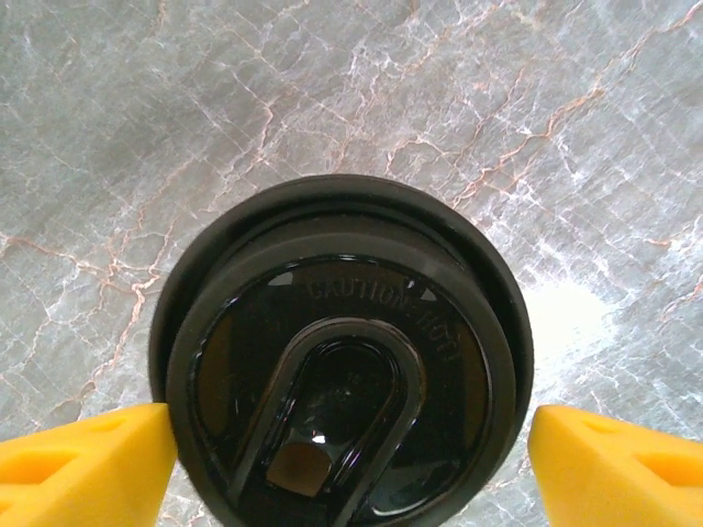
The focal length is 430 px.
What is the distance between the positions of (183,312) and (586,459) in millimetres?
84

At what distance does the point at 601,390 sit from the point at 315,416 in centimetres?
18.6

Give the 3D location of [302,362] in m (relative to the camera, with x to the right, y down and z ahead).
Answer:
(-0.009, 0.020, 0.086)

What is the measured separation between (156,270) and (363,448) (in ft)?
0.501

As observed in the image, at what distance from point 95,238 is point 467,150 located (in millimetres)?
180

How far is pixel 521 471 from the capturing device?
22.2 cm

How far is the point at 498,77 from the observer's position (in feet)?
0.635

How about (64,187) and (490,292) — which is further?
(64,187)

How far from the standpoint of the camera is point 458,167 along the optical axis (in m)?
0.199

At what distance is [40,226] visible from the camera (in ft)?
0.665

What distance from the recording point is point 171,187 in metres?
0.200

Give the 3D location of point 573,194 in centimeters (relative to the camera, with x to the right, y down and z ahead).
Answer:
(10.7, -3.3, 20.1)

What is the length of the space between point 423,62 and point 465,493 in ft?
0.565

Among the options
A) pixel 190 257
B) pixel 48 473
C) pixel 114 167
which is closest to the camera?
pixel 48 473

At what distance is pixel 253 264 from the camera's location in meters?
0.081

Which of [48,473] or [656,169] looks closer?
[48,473]

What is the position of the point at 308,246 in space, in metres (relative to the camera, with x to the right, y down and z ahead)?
(-0.007, -0.003, 0.080)

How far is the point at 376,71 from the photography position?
0.634ft

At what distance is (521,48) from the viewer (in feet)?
0.630

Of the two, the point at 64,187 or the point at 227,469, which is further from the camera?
the point at 64,187

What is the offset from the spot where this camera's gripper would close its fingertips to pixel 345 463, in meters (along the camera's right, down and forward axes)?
(-0.001, 0.008, -0.001)

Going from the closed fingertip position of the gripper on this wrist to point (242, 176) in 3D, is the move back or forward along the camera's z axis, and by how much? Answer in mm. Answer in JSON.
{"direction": "forward", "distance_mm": 106}

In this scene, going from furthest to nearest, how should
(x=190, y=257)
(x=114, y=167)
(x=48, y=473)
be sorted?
(x=114, y=167), (x=190, y=257), (x=48, y=473)

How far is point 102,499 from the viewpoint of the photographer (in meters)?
0.068

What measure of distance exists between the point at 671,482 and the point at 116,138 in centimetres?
22.3

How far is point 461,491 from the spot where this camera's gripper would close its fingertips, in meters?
0.028

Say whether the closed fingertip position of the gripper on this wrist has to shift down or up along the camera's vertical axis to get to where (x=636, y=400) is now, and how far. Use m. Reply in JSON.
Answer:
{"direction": "down", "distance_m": 0.034}
